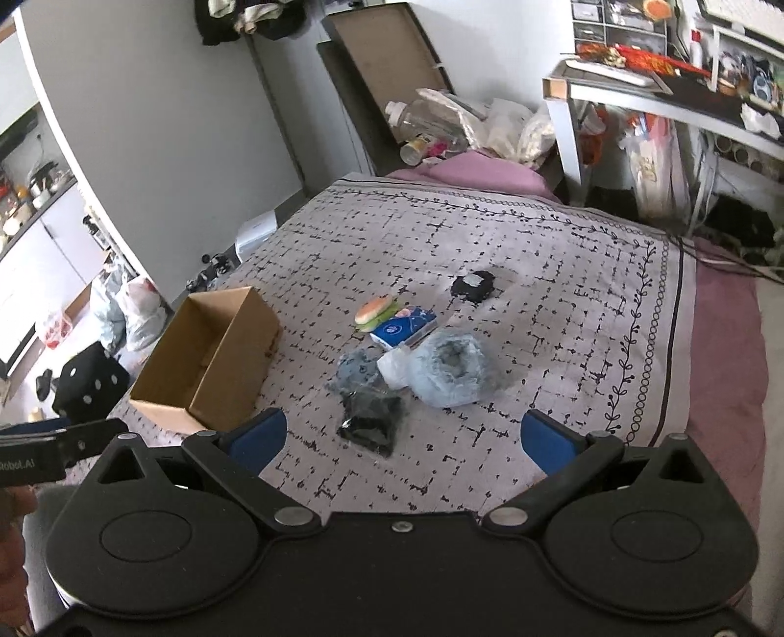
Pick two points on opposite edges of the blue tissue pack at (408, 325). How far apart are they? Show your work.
Physical size ~ 7.3 cm
Endpoints: (382, 346), (429, 310)
Size in pixels = sqrt((429 - 382)**2 + (346 - 310)**2) = 59 px
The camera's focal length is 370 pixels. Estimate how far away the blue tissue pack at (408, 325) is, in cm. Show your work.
Distance = focal length * physical size / size in pixels = 370 * 7.3 / 59 = 45.8 cm
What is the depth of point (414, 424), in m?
0.376
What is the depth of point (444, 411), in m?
0.376
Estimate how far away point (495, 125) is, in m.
0.737
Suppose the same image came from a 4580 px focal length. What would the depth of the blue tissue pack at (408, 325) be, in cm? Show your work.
Distance = focal length * physical size / size in pixels = 4580 * 7.3 / 59 = 566.7 cm
